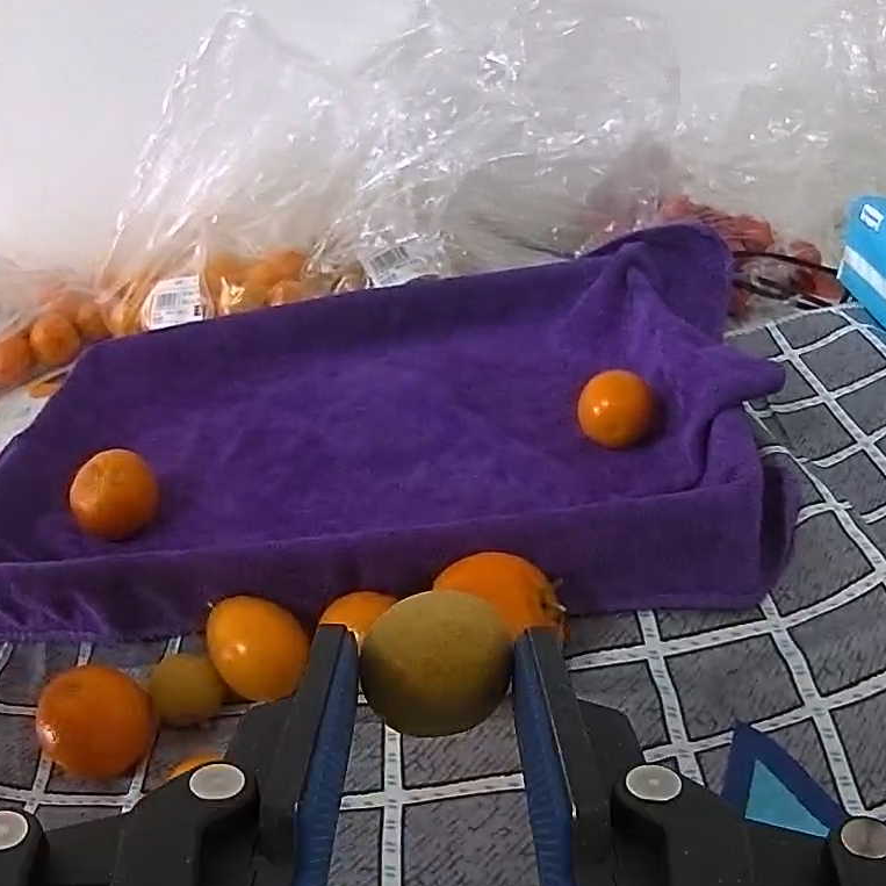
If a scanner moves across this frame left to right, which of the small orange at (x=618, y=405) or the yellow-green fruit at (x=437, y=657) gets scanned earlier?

the yellow-green fruit

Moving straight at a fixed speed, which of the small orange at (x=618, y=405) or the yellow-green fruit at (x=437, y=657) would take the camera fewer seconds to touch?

the yellow-green fruit

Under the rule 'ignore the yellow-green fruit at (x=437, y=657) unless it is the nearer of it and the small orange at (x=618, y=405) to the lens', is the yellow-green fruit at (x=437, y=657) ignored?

no

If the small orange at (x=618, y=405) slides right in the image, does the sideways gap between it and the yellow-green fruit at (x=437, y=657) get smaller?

no

